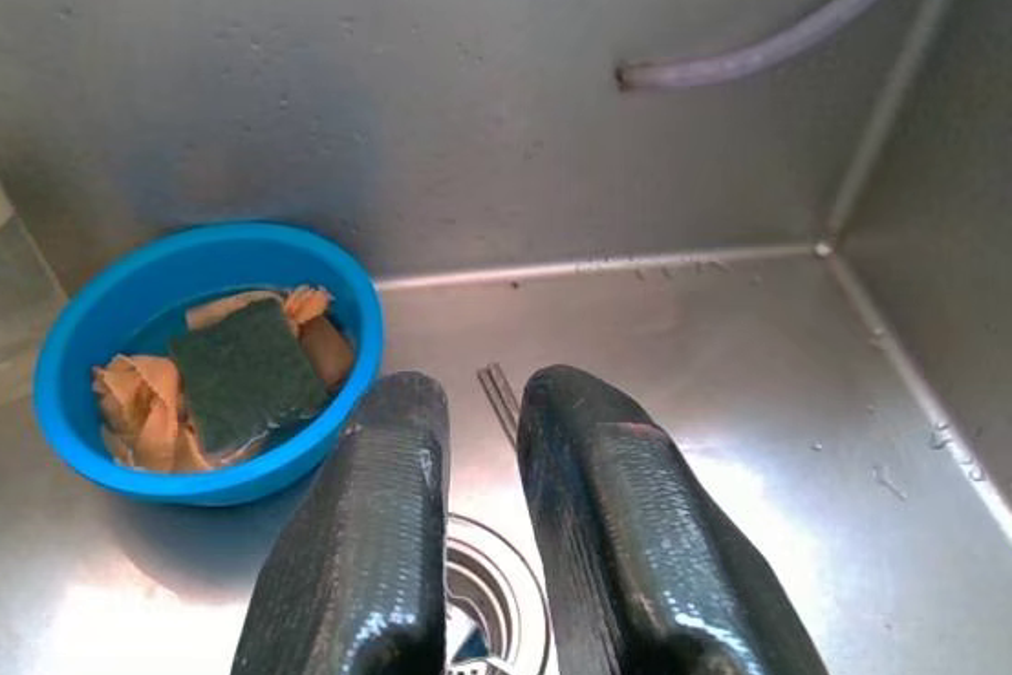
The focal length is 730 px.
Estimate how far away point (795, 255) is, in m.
0.43
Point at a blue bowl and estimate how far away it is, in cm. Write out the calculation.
Position in the image: (127, 311)
Opposite edges: (37, 364), (379, 364)
Size in pixels = 379 - 37 = 342 px
True size ~ 16.4 cm
Depth = focal length * true size / size in pixels = 730 * 16.4 / 342 = 35.0 cm
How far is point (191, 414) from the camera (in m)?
0.36
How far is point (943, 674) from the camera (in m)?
0.29
